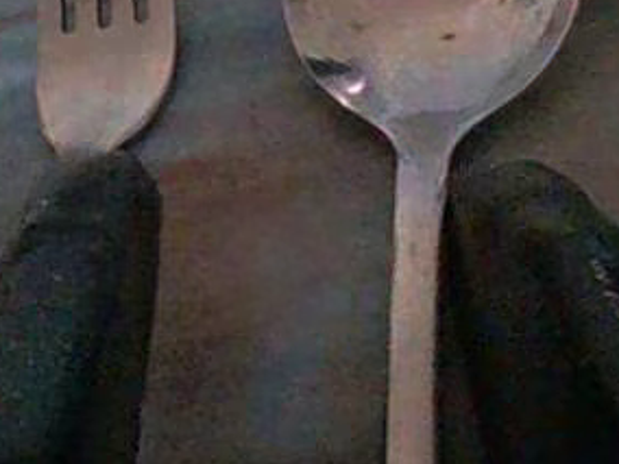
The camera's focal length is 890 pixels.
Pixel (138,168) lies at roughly 10.5 cm from the camera.
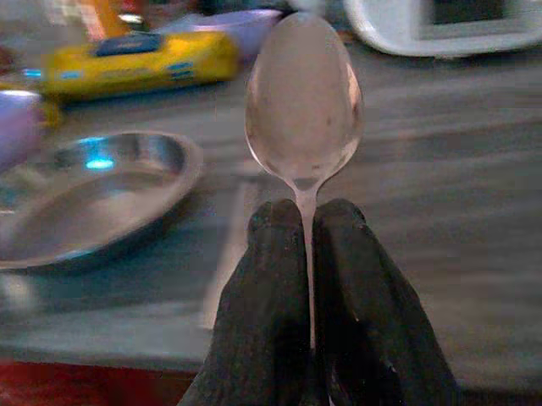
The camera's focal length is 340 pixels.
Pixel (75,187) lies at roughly 27.3 cm from the camera.
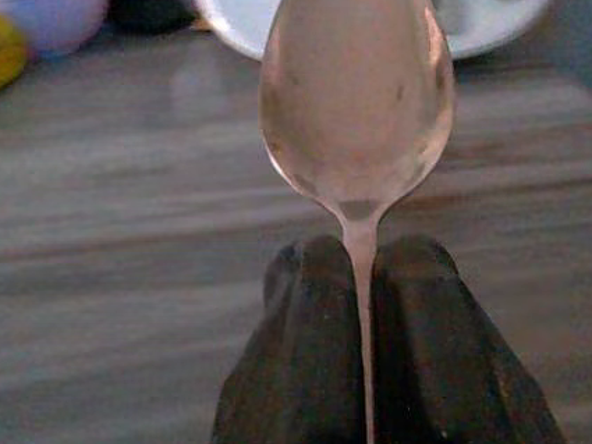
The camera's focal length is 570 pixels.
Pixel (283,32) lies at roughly 12.6 cm from the camera.
